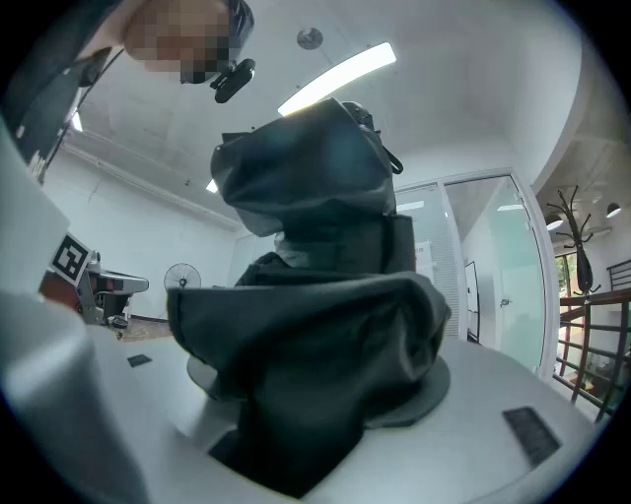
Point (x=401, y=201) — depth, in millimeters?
Around 1414 mm.
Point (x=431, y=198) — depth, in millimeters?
Around 1228 mm.
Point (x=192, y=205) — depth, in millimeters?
Around 2573 mm.
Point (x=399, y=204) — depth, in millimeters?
Around 1422 mm.
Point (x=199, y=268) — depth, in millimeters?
Around 2953 mm.
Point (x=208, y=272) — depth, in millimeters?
Around 3096 mm.
